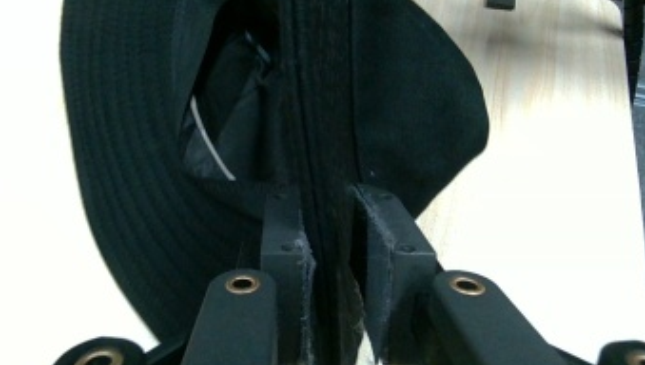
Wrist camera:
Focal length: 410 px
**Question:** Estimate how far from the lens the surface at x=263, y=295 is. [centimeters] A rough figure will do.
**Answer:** 7 centimeters.

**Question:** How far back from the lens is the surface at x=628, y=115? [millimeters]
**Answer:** 263 millimeters.

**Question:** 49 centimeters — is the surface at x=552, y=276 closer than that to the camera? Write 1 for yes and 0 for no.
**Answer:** 1

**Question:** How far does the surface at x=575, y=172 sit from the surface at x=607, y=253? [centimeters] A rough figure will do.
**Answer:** 5 centimeters.

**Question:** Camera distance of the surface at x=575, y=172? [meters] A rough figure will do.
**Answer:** 0.24 meters.

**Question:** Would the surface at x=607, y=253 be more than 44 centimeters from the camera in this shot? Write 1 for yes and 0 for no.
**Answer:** 0

